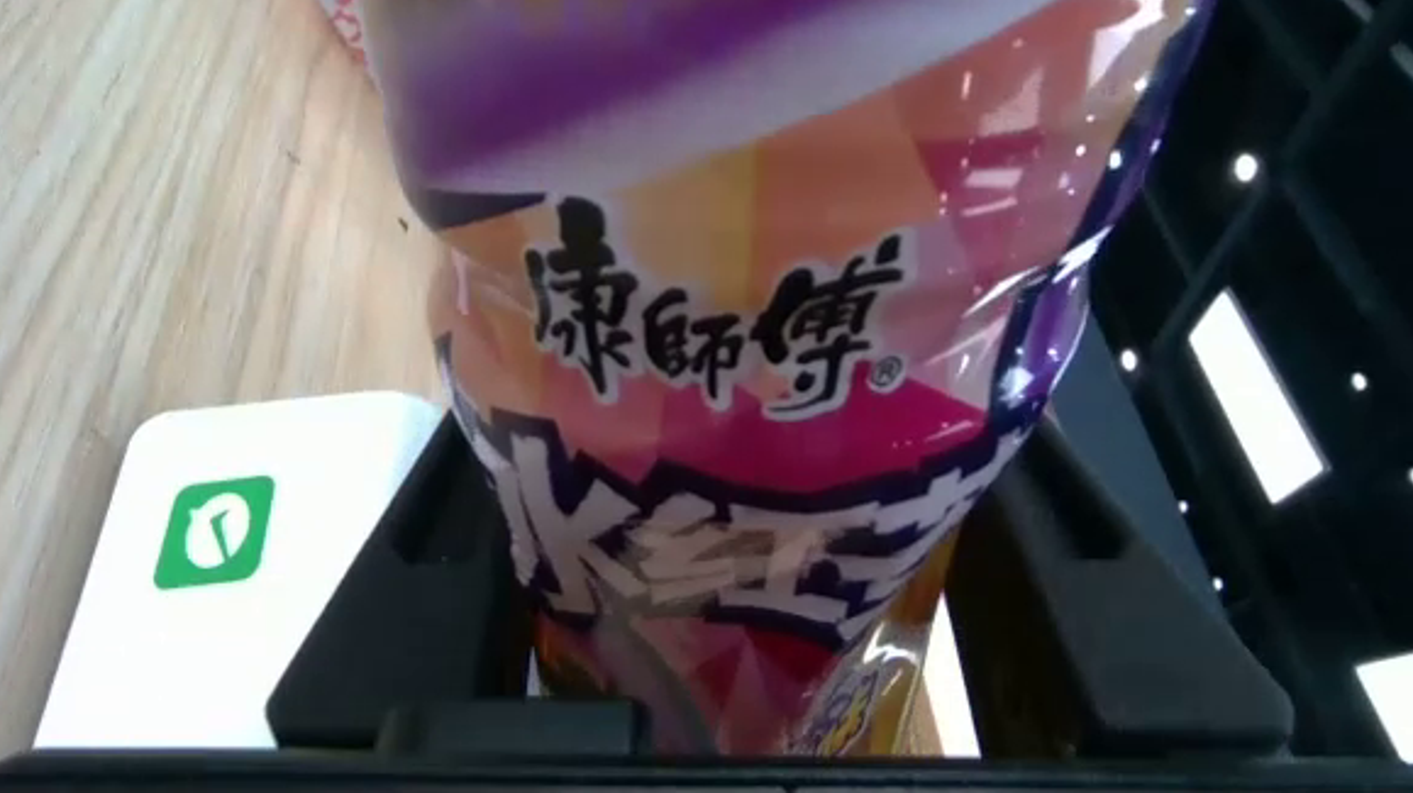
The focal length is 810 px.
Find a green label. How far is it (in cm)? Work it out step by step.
Position in the image: (213, 545)
Endpoints: (164, 538), (266, 526)
Size in the image = √((266 - 164)² + (538 - 526)²) = 103 px
True size ≈ 1.6 cm
Distance = focal length × true size / size in the image = 810 × 1.6 / 103 = 12.6 cm
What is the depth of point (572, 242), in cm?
5.9
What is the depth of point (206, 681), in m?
0.109
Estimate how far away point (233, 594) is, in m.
0.115
